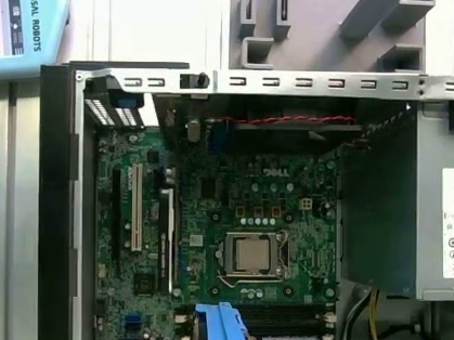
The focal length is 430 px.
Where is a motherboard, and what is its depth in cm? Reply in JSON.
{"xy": [203, 226], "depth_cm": 43.5}
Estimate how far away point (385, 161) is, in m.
0.35
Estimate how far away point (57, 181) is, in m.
0.28
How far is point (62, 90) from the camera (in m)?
0.28
